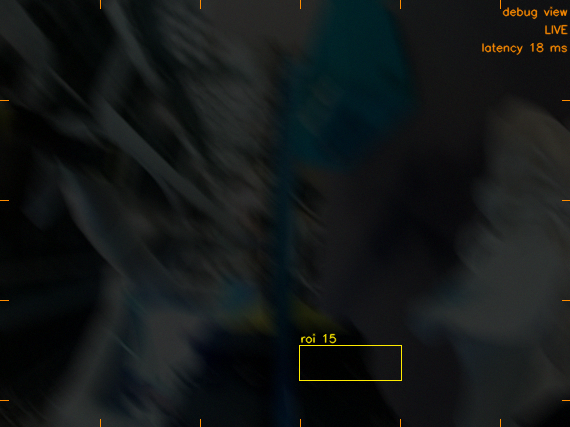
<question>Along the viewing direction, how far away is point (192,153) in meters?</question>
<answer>The camera is separated from point (192,153) by 7.85m.</answer>
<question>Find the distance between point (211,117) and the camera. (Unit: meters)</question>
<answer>By my estimate, point (211,117) is 7.52m from the camera.</answer>
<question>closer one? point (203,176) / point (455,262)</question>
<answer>Of point (203,176) and point (455,262), the lower depth value goes to point (455,262).</answer>
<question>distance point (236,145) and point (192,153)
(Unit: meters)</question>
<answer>The segment joining point (236,145) and point (192,153) has a length of 1.57m.</answer>
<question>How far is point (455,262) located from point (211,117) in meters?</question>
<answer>The vector from point (455,262) to point (211,117) has a length of 8.31m.</answer>
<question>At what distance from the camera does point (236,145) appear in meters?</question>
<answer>The camera is separated from point (236,145) by 7.57m.</answer>
